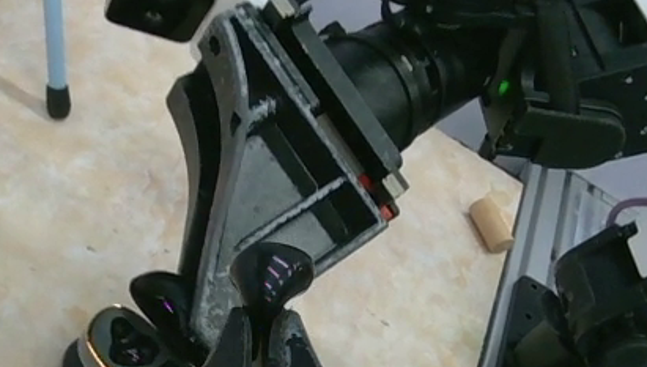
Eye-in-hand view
### Estimate the camera's range to the spot at (x=219, y=353). Measure in m.
0.113

### Quick check: how far is the spot at (x=449, y=232) from the spot at (x=54, y=329) (m)?
0.378

### I want to know how far the spot at (x=449, y=232) is from the camera. Measure in m.
0.656

